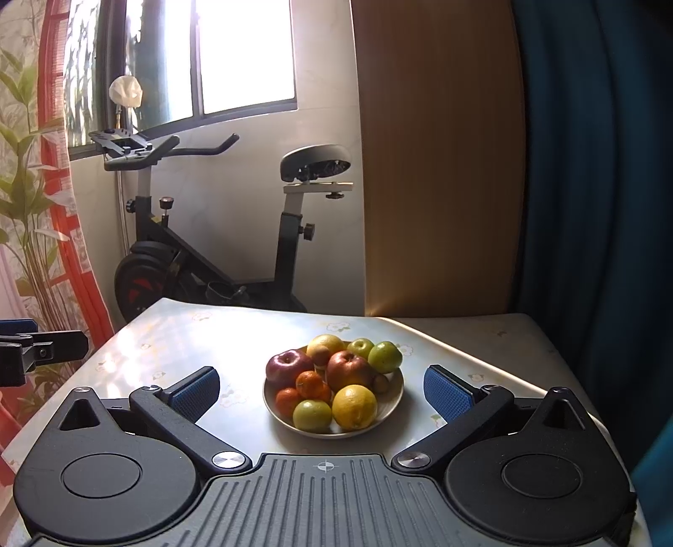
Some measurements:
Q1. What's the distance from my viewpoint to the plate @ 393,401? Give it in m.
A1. 0.389

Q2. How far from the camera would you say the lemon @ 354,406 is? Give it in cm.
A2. 34.1

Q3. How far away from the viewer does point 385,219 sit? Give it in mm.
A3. 566

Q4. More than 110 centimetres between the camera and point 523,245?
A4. no

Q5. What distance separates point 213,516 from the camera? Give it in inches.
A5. 1.6

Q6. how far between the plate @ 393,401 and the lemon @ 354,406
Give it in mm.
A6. 75

